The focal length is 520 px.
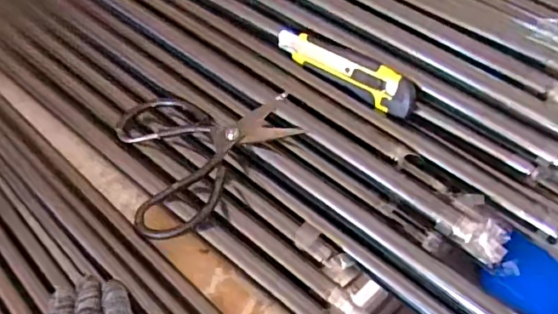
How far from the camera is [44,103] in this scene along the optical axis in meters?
0.574

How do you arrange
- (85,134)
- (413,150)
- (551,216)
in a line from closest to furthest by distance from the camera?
(551,216)
(413,150)
(85,134)

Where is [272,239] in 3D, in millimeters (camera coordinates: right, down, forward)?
(-6, 76, 481)

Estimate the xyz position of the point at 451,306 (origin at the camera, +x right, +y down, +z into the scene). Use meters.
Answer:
(0.145, 0.126, 0.440)

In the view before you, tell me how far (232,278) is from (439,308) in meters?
0.180

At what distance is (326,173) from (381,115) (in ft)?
0.257

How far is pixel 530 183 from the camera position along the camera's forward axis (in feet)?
1.583

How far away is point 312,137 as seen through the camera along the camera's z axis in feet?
1.639

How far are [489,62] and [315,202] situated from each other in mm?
217

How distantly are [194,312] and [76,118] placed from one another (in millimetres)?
261

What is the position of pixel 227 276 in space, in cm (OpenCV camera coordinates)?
(-4.6, 10.6, 46.5)

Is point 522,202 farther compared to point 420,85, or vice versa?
point 420,85

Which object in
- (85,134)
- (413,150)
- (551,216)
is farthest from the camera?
(85,134)

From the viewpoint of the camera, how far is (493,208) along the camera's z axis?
464mm

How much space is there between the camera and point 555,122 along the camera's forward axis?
1.541 ft

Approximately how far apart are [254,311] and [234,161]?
14.5 cm

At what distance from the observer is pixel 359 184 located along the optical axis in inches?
19.20

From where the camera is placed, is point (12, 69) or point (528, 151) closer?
point (528, 151)

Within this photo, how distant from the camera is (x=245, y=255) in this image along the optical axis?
47.1cm

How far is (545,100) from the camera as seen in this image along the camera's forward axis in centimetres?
47.5

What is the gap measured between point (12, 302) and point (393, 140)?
0.360 metres

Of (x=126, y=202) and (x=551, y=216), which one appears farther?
(x=126, y=202)

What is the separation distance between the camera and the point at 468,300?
434 millimetres
